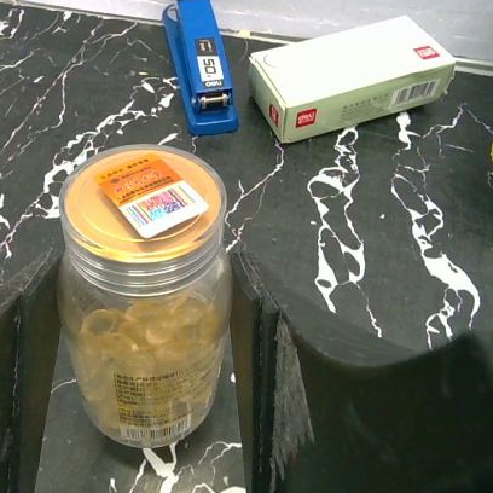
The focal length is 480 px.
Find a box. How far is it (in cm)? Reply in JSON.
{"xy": [315, 87], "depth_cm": 27.8}
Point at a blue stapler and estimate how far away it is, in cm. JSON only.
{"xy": [192, 33], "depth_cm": 30.3}
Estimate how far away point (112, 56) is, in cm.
36.3
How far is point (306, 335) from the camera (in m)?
0.080
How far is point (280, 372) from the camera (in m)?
0.090
